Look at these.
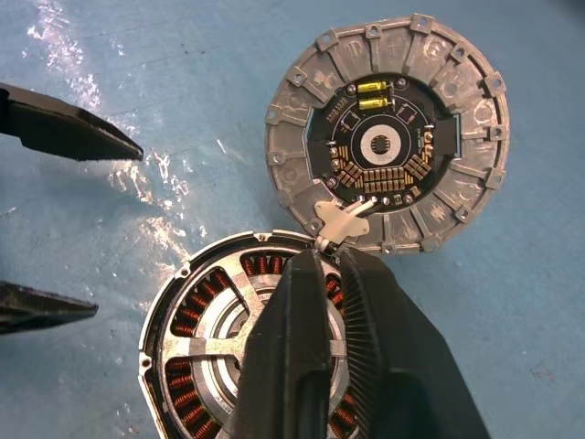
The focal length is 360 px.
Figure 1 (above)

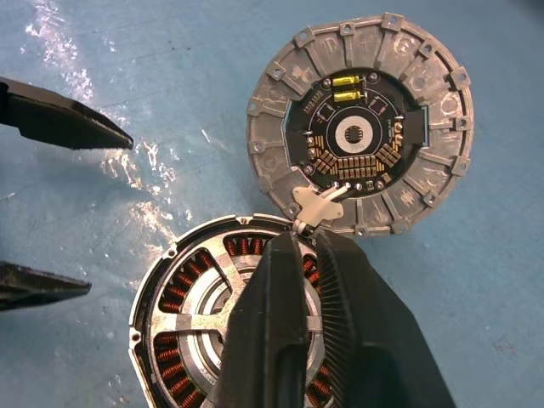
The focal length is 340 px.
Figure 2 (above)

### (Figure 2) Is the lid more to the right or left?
Right.

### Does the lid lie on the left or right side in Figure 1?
Right.

